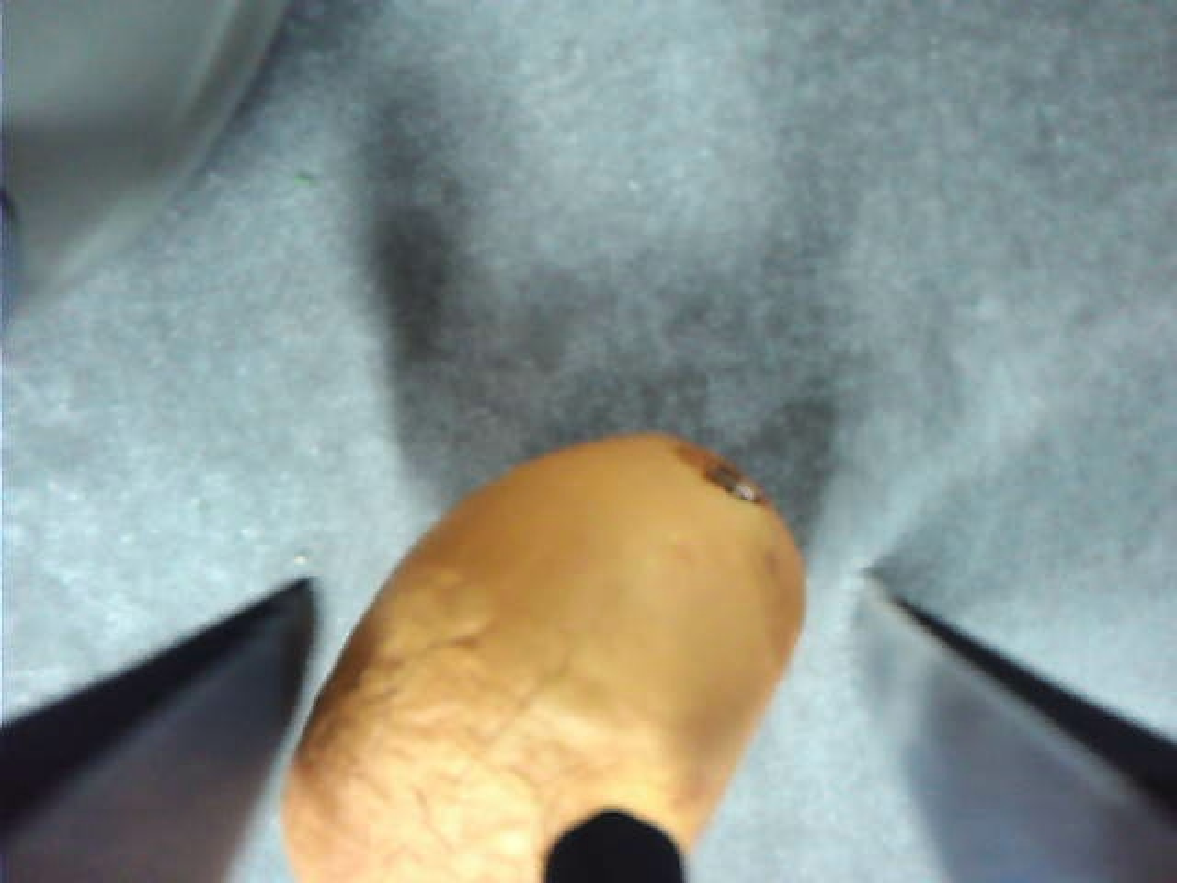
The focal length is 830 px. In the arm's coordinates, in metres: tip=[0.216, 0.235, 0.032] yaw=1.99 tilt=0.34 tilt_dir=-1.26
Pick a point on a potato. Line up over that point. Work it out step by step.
Potato: pixel (554, 644)
Going straight down, the gripper lands at: (609, 637)
Offset right in the picture ≈ -0.001 m
Offset up in the picture ≈ 0.010 m
Picture right, in the arm's axes = (cos(yaw), sin(yaw)) = (cos(1.99), sin(1.99)) = (-0.407, 0.913)
Picture up, in the arm's axes = (-sin(yaw), cos(yaw)) = (-0.913, -0.407)
Move = offset right × picture right + offset up × picture up = -0.001 × (-0.407, 0.913) + 0.010 × (-0.913, -0.407) = (-0.009, -0.005) m
Goal = tip + move = (0.216, 0.235) + (-0.009, -0.005) = (0.207, 0.230) m
Distance to move = √((-0.009)² + (-0.005)²) = 0.010 m
Lined up to begin with (within 0.02 m)? 0.010 < 0.02, so yes
